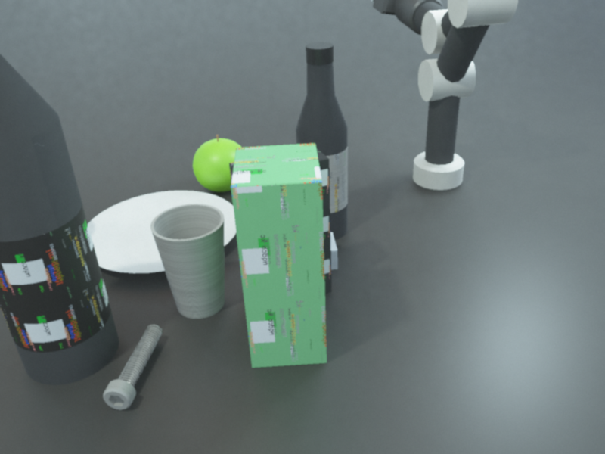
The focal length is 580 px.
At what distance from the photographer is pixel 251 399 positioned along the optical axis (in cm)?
50.6

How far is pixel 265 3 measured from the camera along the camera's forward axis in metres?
2.092

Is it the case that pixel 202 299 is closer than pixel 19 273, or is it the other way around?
pixel 19 273

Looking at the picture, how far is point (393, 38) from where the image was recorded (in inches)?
62.16

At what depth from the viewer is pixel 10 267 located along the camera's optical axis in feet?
1.516

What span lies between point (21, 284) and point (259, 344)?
20.5 cm

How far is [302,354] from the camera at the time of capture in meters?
0.532

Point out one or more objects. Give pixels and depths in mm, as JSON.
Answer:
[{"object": "bottle", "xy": [326, 129], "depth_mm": 645}, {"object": "cup", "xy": [193, 256], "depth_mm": 553}, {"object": "bolt", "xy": [128, 378], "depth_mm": 508}, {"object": "box", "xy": [281, 252], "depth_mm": 473}]

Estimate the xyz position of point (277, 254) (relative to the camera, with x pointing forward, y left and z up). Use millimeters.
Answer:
(474, 21, -23)

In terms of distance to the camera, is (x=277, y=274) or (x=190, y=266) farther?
(x=190, y=266)

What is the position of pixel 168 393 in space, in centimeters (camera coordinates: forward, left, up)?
(51.6, 11.9, -14.7)

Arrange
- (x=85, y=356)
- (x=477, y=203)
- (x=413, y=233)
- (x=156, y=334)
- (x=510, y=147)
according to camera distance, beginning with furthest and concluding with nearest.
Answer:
(x=510, y=147), (x=477, y=203), (x=413, y=233), (x=156, y=334), (x=85, y=356)

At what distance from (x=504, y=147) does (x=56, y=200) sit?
0.716 meters

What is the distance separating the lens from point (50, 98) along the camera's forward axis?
4.096ft

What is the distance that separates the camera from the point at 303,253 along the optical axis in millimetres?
474

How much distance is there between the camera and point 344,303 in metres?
0.613

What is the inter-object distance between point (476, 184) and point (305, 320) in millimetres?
429

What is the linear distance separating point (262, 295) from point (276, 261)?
0.121 feet
